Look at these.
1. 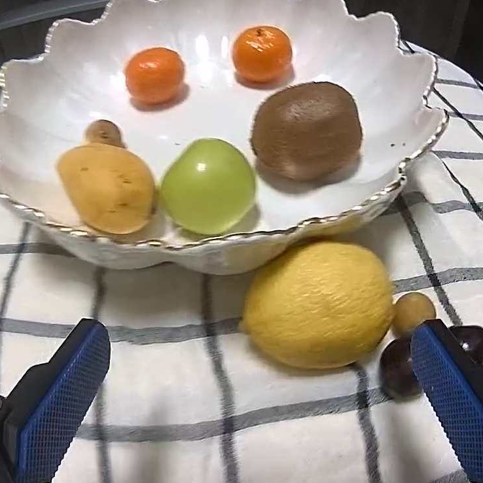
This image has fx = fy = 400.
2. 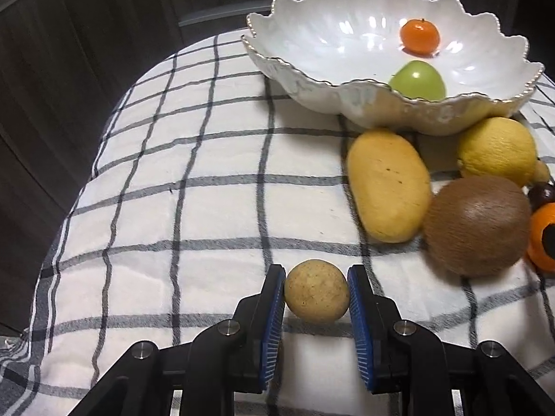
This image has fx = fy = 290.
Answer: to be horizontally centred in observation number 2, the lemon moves left.
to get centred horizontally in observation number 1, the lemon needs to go left.
